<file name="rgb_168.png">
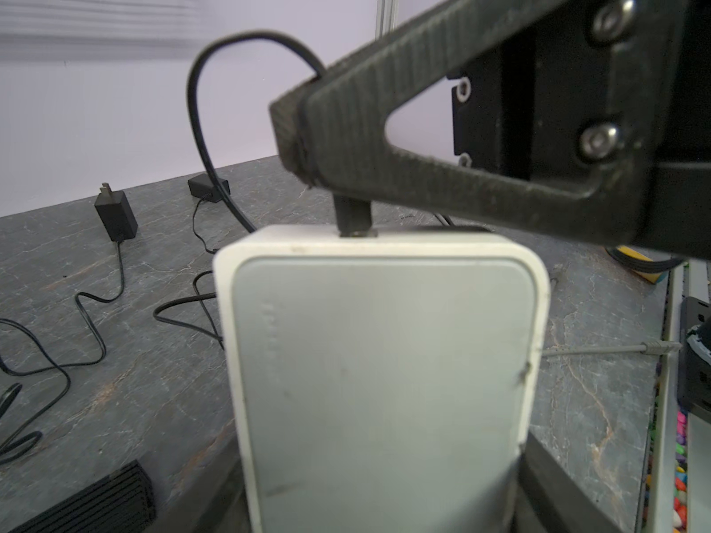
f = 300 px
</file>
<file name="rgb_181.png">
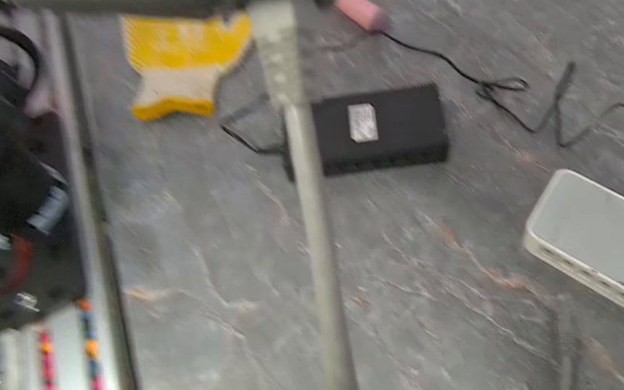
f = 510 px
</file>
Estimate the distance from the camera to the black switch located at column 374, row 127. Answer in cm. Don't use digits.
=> Forty-three centimetres
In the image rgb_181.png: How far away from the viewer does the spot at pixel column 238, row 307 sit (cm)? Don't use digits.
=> Forty centimetres
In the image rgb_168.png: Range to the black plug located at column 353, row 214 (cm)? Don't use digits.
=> Six centimetres
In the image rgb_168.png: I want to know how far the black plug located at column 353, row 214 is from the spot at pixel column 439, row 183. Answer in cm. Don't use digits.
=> Two centimetres
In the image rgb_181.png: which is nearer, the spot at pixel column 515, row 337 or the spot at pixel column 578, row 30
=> The spot at pixel column 515, row 337
